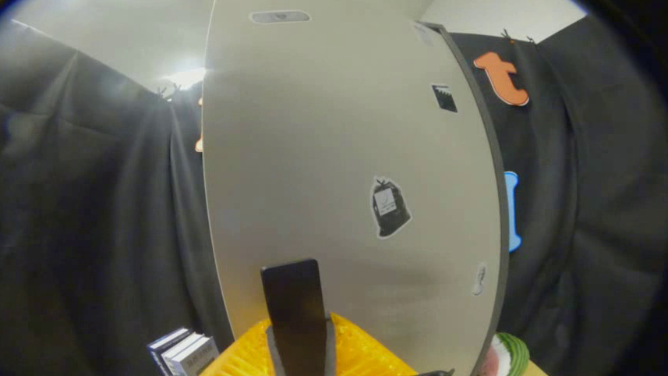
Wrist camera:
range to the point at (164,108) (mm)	888
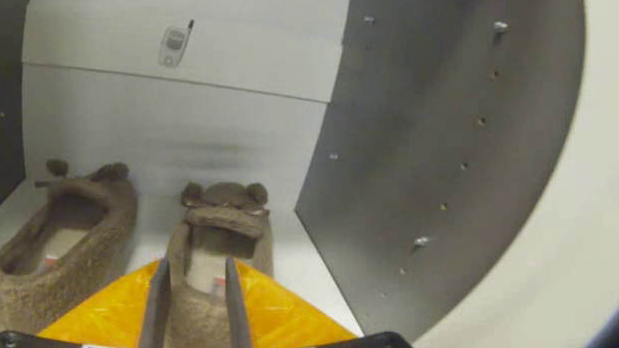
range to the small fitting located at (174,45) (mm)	266
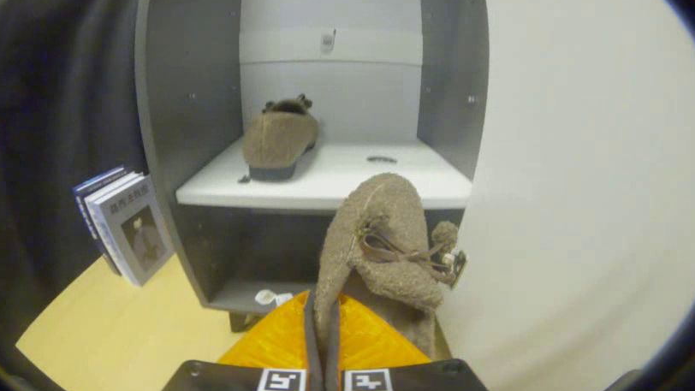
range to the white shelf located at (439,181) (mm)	317
